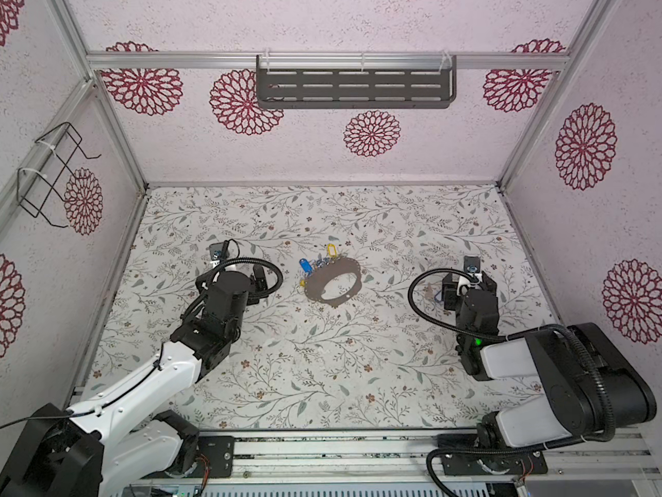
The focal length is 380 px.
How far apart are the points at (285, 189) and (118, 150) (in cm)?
50.9
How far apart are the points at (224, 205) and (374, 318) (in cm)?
56.3
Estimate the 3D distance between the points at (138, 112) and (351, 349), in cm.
85.2
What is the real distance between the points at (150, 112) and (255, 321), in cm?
64.8
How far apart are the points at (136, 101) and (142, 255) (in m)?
0.42
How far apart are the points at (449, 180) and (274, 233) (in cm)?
61.8
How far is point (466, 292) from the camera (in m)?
0.74
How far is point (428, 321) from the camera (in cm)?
74.0
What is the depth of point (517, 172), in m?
1.21
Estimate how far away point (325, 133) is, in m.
1.15
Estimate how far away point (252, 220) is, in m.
1.15
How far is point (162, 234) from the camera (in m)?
1.12
